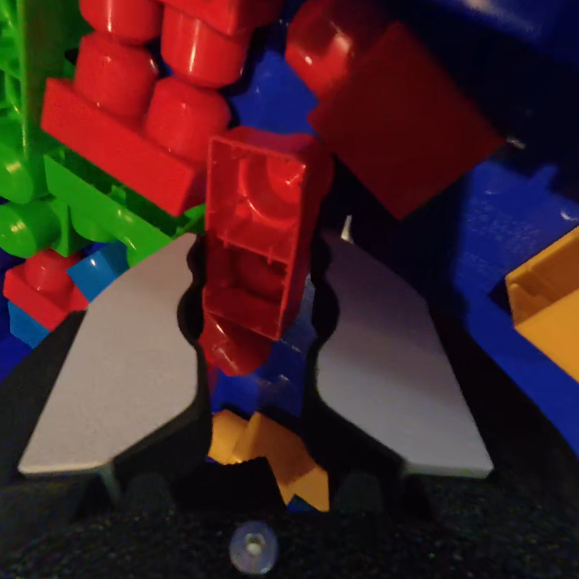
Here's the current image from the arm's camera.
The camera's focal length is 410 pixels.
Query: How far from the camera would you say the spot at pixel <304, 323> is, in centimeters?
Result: 18.7 centimeters.
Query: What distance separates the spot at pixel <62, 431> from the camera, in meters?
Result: 0.064 meters.
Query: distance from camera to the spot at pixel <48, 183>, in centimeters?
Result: 16.0 centimeters.
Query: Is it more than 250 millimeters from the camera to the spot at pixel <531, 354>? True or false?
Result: False.
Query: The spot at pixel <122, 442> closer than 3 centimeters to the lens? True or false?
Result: False.
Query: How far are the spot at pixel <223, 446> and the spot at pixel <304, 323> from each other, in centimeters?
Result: 8.5 centimeters.
